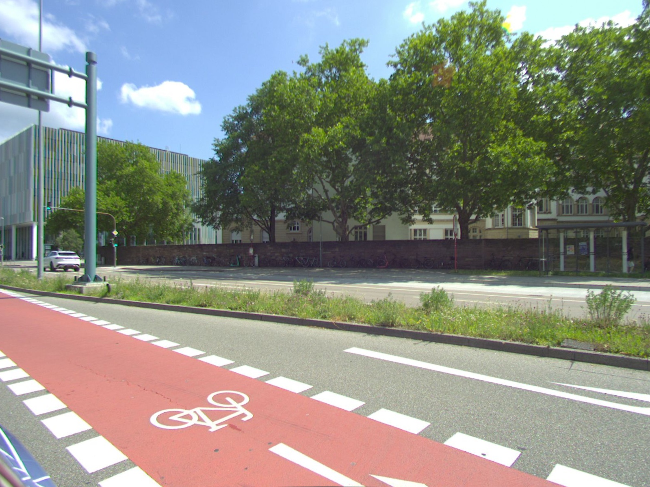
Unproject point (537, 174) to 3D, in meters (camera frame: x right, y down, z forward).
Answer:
(11.59, -3.66, 21.94)

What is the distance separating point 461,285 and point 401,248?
12.7 meters

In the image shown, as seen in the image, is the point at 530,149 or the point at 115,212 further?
the point at 115,212

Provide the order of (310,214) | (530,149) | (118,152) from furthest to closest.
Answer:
(118,152), (310,214), (530,149)

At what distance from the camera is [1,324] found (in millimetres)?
8299

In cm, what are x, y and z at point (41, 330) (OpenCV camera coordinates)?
(-511, 154, 739)

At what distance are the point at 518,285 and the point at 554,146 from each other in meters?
10.8

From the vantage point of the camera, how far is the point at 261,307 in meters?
8.46

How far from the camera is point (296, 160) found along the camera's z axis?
3253 centimetres

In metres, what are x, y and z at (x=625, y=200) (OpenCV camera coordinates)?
(21.06, -2.94, 28.10)

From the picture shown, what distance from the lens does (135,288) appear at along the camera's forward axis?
12095 millimetres

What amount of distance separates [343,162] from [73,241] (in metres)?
69.6

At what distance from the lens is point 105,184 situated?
49201mm

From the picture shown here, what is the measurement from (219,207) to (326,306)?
3131 centimetres

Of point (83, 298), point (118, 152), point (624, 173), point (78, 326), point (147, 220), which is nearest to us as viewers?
point (78, 326)

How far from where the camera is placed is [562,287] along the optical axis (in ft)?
55.8

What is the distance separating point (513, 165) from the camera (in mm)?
22911

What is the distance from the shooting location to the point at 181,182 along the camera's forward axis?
5756 centimetres

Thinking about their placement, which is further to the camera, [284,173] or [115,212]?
[115,212]

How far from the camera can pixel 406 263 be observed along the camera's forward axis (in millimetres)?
31499

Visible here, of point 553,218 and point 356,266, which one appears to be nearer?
point 356,266

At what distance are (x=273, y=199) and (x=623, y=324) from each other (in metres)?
34.0

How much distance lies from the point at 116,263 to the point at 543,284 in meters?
50.2
